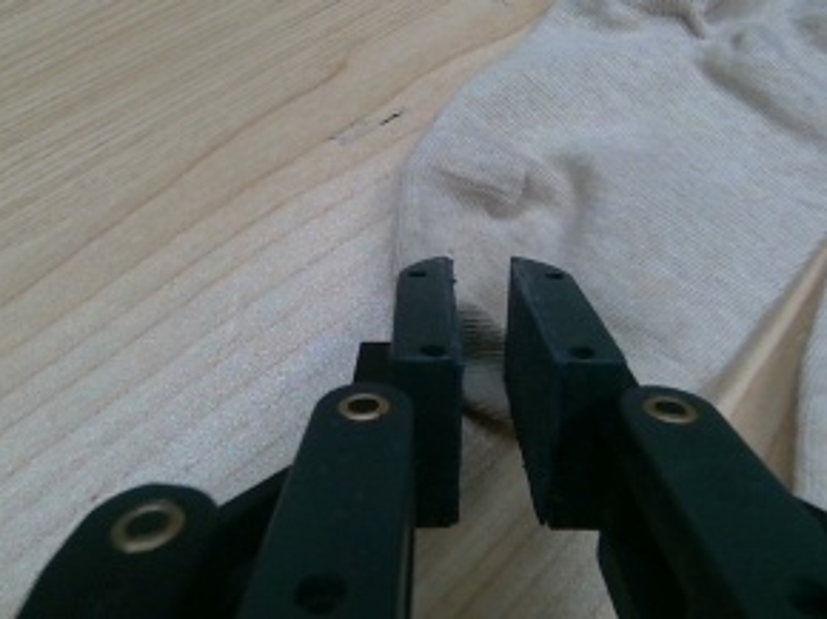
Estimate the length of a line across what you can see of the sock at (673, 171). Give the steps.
Actual span ≈ 7.6 cm
Opposite edges: (518, 50), (799, 270)
Span in pixels = sqrt((799 - 518)^2 + (270 - 50)^2) = 357 px
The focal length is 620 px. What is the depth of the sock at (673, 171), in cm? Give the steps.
Distance from the camera = focal length * actual span / span in pixels = 620 * 7.6 / 357 = 13.2 cm
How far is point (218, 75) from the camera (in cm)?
14.7
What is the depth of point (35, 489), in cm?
10.1
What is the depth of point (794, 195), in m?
0.118
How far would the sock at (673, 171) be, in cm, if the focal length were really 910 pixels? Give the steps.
Distance from the camera = focal length * actual span / span in pixels = 910 * 7.6 / 357 = 19.4 cm
